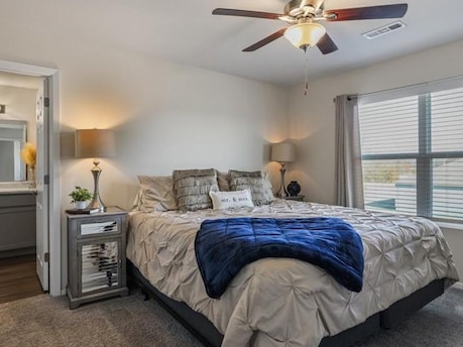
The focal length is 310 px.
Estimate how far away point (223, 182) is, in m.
3.663
